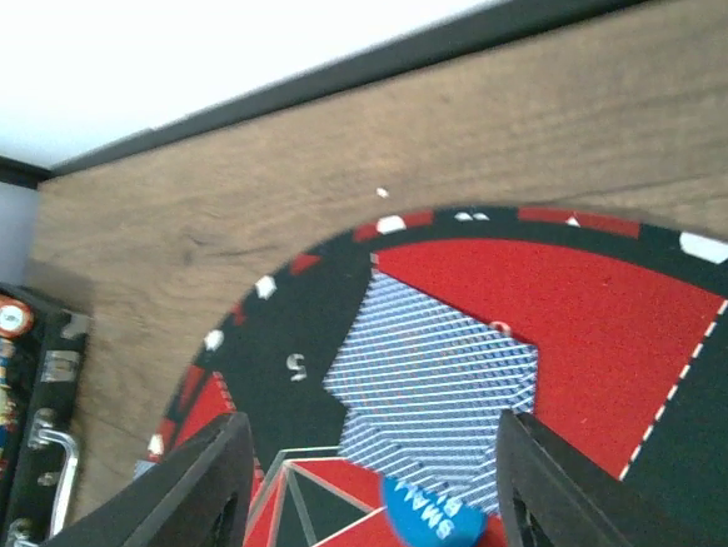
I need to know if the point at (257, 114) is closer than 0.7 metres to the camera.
yes

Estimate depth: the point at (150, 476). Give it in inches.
2.6 inches

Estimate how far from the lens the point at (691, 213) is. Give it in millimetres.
156 millimetres

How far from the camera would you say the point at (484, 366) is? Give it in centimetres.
19.1 centimetres

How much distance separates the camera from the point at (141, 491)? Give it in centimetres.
6.3 centimetres

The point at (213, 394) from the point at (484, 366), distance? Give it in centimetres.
18.7 centimetres

